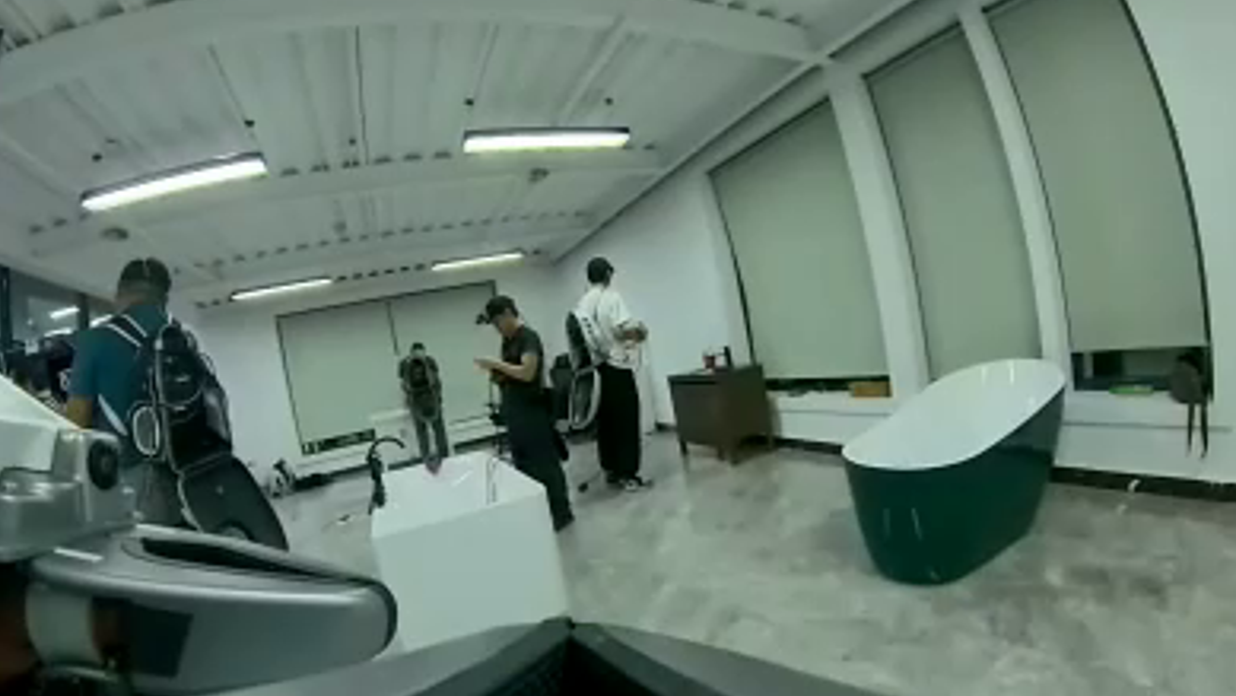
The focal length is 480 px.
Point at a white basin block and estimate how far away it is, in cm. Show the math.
Pixel: (462, 551)
Edge pixels: (375, 566), (548, 525)
Span in the image = sqrt((548 - 375)^2 + (566 - 525)^2) = 178 px
Physical span: about 71.3 cm
Depth = focal length * physical span / span in the image = 480 * 71.3 / 178 = 192.3 cm
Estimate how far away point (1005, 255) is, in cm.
204.6
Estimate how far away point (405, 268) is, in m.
5.292
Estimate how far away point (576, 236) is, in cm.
549.7
